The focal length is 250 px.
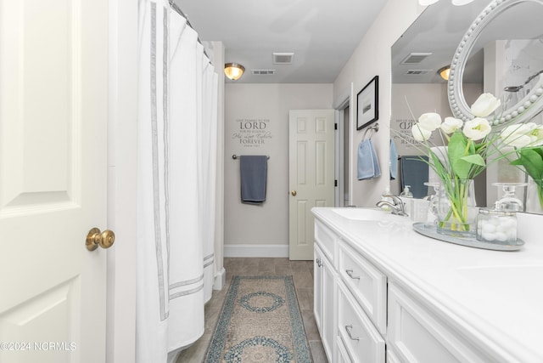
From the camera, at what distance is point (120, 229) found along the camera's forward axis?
34.3 inches

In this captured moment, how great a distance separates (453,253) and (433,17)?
1.29 meters

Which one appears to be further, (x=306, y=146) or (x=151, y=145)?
(x=306, y=146)

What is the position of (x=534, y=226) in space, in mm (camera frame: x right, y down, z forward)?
(872, 149, 818)

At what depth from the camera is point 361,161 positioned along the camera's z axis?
6.77 ft

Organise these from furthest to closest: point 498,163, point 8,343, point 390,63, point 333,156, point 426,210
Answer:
point 333,156 → point 390,63 → point 426,210 → point 498,163 → point 8,343

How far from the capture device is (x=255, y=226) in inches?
133

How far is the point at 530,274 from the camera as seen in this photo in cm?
62

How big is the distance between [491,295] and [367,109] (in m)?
1.87

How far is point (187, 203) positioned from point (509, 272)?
4.10ft

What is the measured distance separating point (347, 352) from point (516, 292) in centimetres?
70

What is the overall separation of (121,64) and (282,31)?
169 cm

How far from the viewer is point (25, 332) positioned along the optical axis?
57 centimetres

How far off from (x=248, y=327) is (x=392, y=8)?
244cm

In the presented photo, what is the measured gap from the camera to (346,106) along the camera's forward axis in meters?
3.14

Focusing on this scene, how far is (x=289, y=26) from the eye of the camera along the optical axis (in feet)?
6.85

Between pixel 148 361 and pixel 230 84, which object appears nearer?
pixel 148 361

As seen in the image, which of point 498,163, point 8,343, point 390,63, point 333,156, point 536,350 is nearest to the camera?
point 536,350

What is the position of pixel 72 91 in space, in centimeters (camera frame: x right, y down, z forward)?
(-55, -25, 69)

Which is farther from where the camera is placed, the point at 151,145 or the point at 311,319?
the point at 311,319

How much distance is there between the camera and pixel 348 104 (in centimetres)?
304

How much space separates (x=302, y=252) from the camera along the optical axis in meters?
3.20

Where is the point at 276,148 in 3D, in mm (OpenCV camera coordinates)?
(64, -455, 3400)
